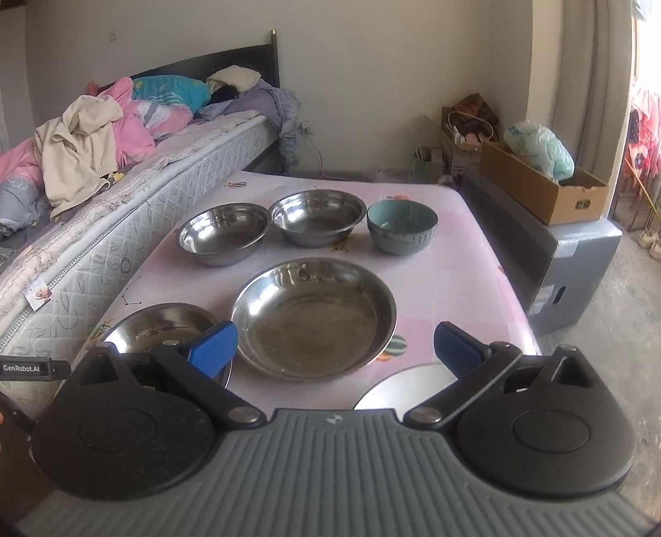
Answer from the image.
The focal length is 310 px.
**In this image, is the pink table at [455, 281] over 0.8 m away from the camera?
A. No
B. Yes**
A

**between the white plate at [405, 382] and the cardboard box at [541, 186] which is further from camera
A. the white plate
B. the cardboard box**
B

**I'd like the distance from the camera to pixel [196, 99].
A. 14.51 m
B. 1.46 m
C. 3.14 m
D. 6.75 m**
B

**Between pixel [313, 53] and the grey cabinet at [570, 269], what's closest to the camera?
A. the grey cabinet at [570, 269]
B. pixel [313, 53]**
A

